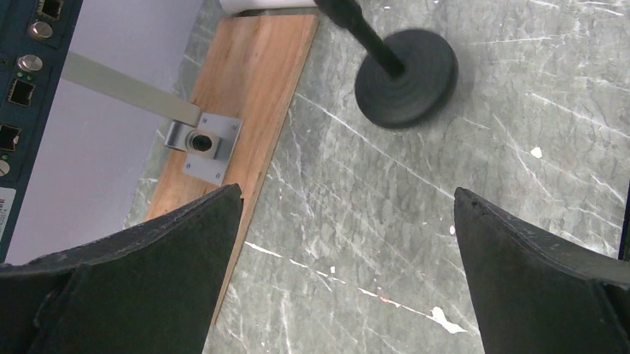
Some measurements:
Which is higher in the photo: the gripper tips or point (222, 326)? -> In the photo, the gripper tips appear higher than point (222, 326).
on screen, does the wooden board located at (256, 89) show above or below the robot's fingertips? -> In the 2D image, the wooden board located at (256, 89) is above the robot's fingertips.
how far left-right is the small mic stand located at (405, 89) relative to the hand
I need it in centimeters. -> It comes to 4.7 centimeters to the right.
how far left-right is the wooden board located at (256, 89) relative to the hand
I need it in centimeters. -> It comes to 15.0 centimeters to the left.
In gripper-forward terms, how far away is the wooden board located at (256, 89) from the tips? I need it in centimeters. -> Estimated 32.8 centimeters.
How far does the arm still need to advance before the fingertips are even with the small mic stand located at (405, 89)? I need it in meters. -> The small mic stand located at (405, 89) is 0.195 meters ahead.
